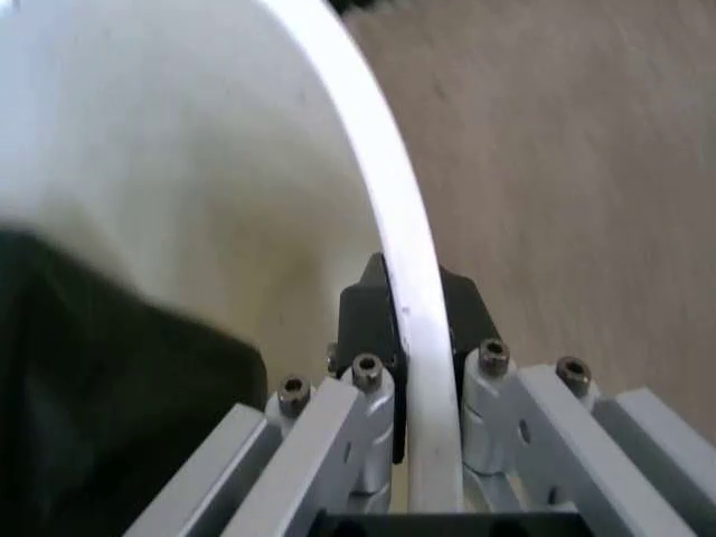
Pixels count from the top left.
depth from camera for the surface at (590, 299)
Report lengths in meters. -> ~0.369 m
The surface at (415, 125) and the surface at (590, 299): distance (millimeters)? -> ~235 mm
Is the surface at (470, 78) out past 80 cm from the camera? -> nope
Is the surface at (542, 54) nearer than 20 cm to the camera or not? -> nope
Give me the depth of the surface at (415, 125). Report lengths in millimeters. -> ~432 mm
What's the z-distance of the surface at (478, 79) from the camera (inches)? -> ~16.2 in
